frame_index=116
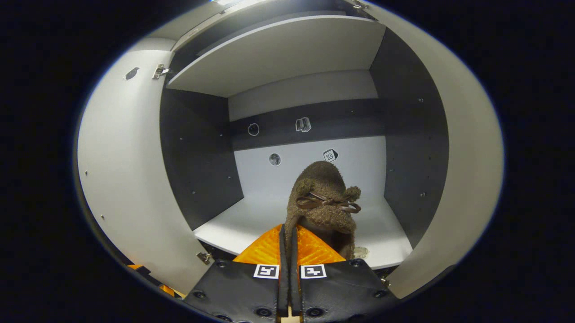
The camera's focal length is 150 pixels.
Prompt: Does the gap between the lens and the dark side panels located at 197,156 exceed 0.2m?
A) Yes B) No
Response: A) Yes

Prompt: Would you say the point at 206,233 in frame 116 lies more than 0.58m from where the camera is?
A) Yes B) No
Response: B) No

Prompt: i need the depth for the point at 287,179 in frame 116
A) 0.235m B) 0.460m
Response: B) 0.460m

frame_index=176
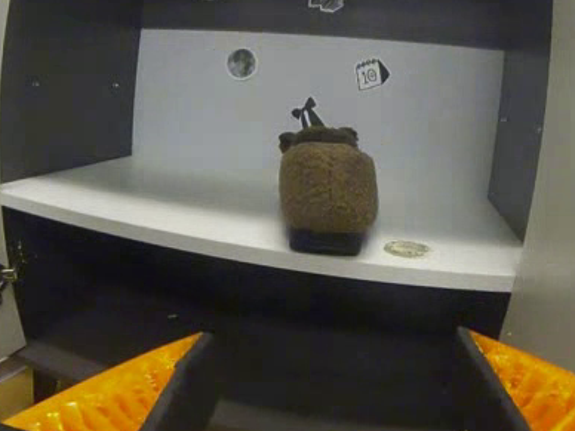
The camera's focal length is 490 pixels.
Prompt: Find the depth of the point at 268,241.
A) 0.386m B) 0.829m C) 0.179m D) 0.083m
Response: A) 0.386m

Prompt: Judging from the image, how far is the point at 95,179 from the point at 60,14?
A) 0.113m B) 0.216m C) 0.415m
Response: B) 0.216m

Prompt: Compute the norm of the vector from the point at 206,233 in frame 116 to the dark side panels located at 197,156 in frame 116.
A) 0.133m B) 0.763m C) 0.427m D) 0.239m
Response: D) 0.239m

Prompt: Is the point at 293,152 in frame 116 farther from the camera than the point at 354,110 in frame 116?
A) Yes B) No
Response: A) Yes

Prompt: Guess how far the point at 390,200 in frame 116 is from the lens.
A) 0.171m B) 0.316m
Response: B) 0.316m

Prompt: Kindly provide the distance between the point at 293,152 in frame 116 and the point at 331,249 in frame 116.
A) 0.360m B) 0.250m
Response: A) 0.360m

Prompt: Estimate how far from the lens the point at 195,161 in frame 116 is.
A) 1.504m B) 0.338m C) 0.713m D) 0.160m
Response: B) 0.338m

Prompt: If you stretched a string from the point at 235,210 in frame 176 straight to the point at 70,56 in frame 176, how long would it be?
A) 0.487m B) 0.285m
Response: B) 0.285m

